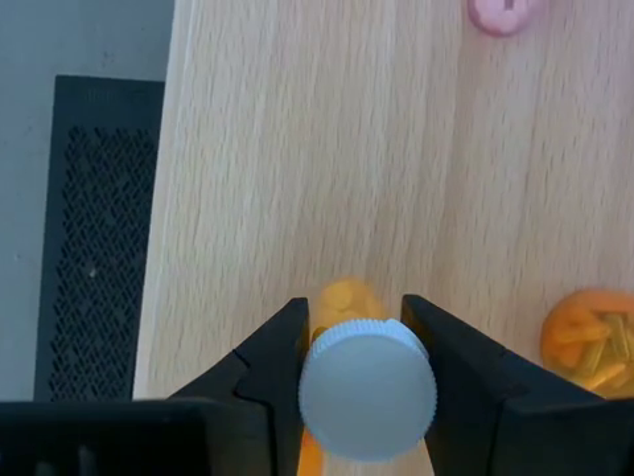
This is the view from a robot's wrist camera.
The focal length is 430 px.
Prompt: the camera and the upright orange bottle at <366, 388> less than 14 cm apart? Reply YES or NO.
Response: YES

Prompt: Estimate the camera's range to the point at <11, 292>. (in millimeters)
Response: 1198 mm

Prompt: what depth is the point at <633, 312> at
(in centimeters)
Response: 13.5 cm

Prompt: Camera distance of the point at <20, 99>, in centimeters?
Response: 119.2 cm

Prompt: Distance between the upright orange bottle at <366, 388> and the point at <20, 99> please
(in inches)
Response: 57.5 in

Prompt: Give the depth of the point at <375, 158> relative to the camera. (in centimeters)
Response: 14.7 cm

